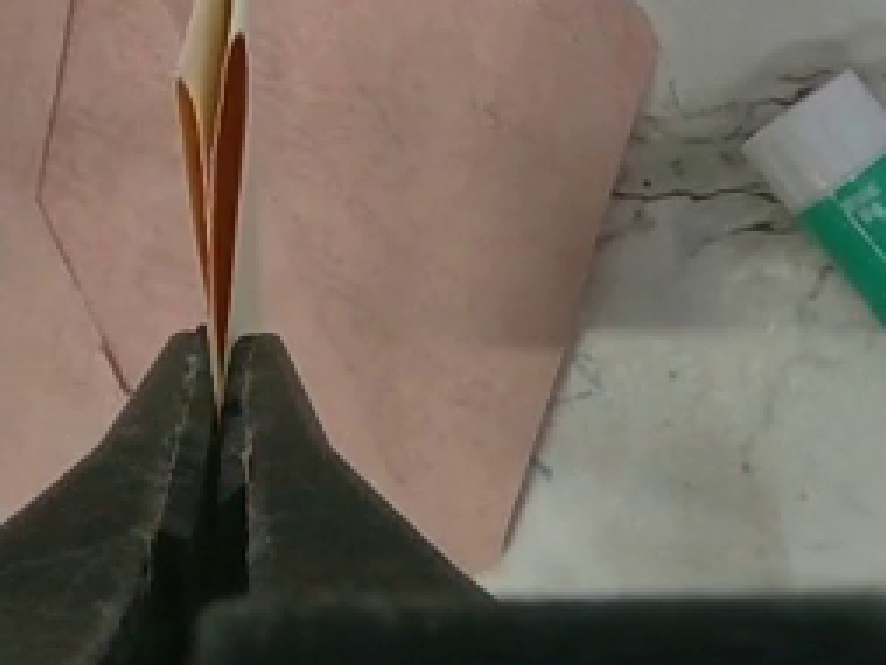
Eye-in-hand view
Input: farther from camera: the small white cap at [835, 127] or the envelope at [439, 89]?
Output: envelope
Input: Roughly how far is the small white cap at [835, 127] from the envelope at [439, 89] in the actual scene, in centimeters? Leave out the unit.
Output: 7.0
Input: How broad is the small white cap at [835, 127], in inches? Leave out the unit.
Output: 0.5
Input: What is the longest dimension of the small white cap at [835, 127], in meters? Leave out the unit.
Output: 0.019
